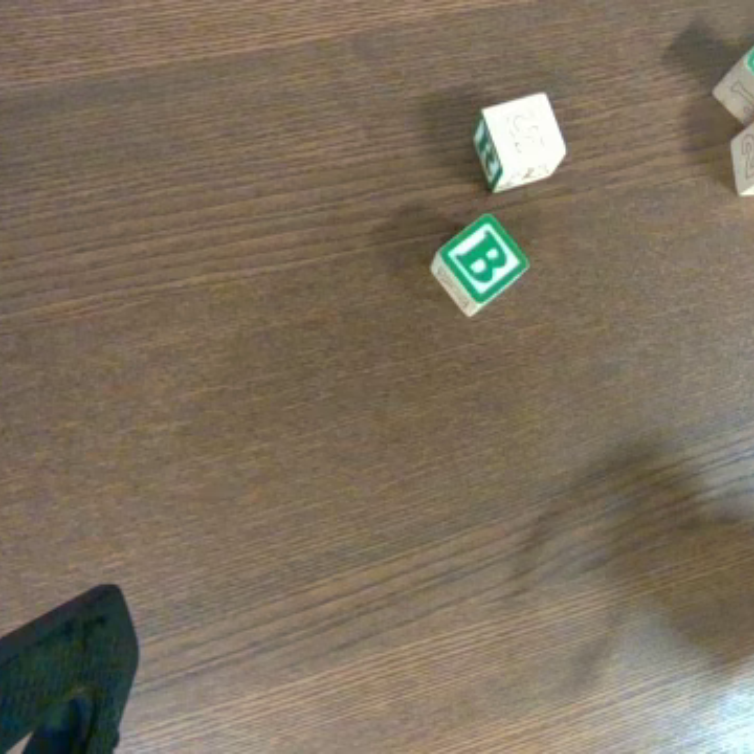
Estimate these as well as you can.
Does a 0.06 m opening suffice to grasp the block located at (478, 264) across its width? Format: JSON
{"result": true}

